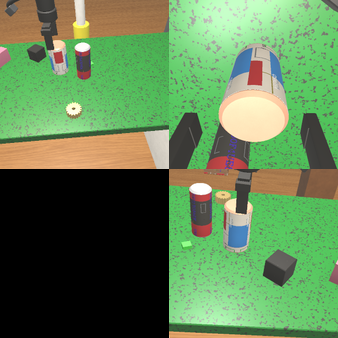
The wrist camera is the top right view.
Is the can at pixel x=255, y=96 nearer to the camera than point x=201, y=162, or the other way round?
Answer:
Of the two, point x=201, y=162 and the can at pixel x=255, y=96, the one nearest the camera is the can at pixel x=255, y=96.
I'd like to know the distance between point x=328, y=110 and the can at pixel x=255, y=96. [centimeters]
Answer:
Measured in 3D, the distance from point x=328, y=110 to the can at pixel x=255, y=96 is 21.5 cm.
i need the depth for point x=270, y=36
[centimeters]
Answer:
The distance between the lens and point x=270, y=36 is 23.4 cm.
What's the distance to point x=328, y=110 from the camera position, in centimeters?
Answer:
The camera is separated from point x=328, y=110 by 30.2 cm.
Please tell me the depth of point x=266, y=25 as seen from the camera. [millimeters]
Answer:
Seen from the camera, point x=266, y=25 lies at a depth of 226 mm.
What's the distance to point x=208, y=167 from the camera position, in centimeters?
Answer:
Point x=208, y=167 is at a depth of 20.3 cm.
